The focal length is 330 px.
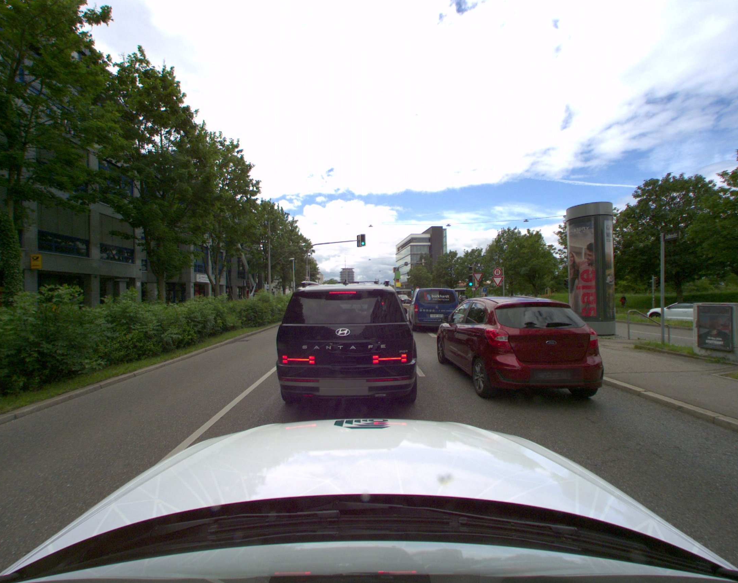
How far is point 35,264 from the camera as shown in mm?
14918

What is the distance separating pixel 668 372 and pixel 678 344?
11.6 ft

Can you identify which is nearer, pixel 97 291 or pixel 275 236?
pixel 97 291

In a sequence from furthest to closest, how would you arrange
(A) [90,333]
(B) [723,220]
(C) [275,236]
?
(C) [275,236] > (B) [723,220] > (A) [90,333]

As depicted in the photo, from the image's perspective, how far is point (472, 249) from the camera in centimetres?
5895

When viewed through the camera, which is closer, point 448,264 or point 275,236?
point 275,236

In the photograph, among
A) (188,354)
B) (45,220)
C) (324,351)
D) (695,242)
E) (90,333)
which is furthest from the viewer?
(695,242)

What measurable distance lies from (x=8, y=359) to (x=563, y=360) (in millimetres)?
8213

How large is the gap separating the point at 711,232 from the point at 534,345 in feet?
97.6

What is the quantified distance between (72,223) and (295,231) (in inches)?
1554

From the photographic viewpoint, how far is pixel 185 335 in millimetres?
10020

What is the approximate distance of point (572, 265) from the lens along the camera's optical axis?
12908mm

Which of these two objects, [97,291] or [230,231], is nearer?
[97,291]

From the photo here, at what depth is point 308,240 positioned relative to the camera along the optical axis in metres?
56.3

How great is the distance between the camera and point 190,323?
10485 mm

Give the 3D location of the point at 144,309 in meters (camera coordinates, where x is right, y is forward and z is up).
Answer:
(-6.07, 8.67, -0.46)

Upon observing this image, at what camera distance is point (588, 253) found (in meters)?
12.4

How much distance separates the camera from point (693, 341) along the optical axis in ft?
24.4

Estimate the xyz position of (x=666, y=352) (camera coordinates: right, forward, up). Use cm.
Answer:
(701, 806, -142)

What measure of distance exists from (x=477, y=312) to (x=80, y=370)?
7.95m

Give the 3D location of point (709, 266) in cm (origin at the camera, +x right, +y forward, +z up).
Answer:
(2929, 2962, 209)

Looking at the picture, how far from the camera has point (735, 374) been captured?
229 inches

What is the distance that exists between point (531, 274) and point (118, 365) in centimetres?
4582
